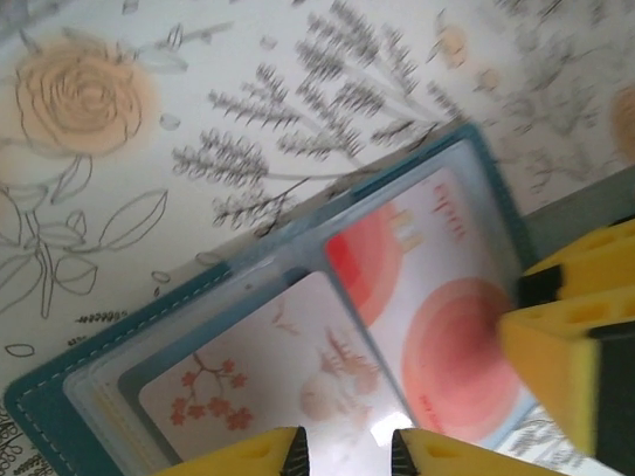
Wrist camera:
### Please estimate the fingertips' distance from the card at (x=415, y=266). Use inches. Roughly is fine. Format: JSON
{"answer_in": 3}

